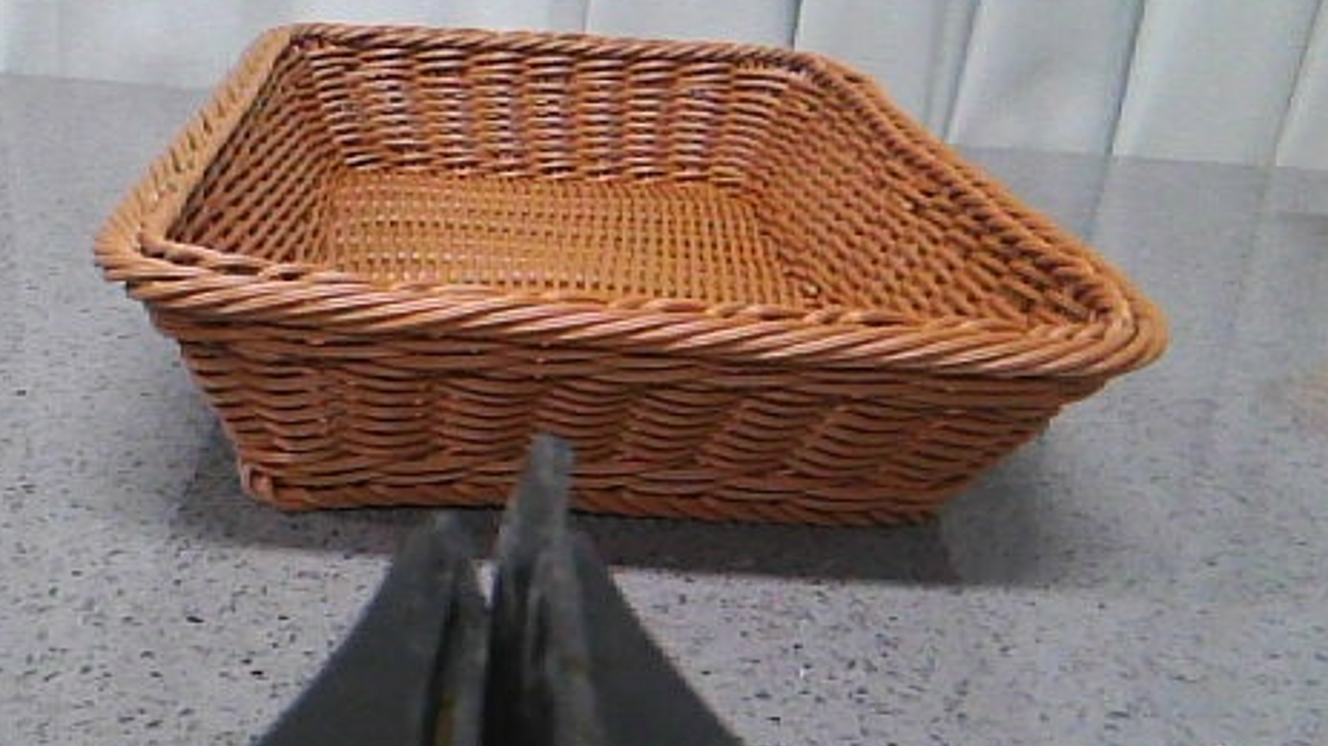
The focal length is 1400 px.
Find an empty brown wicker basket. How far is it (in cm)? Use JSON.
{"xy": [623, 340], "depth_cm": 28.9}
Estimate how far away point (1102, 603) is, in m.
0.330
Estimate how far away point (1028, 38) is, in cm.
78.1
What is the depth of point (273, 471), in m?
0.331
